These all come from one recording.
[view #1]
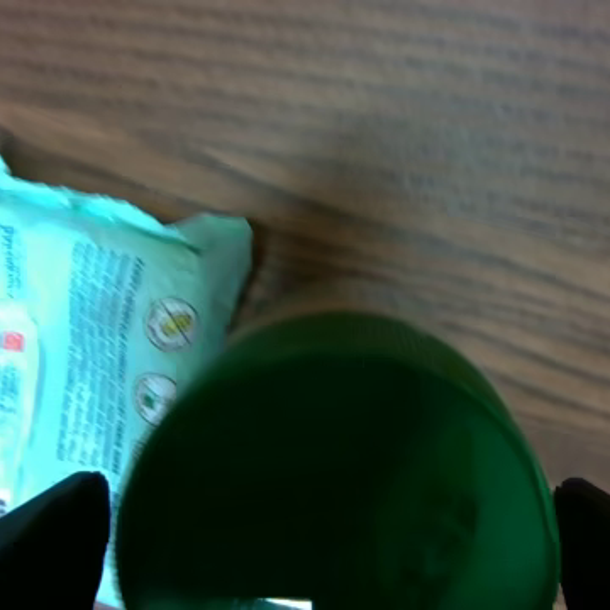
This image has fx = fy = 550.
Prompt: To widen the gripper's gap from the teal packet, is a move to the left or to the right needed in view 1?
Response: right

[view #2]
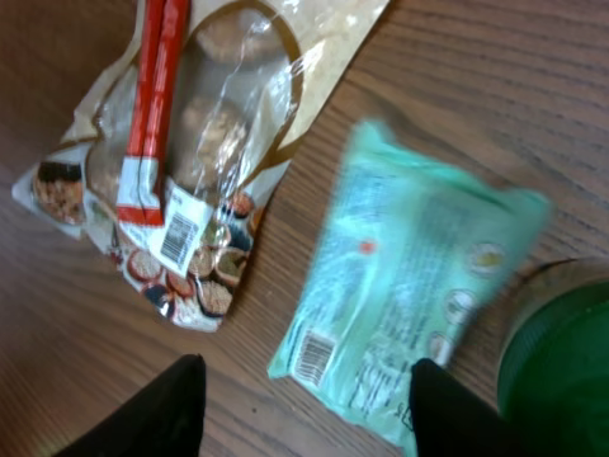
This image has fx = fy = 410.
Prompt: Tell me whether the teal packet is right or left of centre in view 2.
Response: right

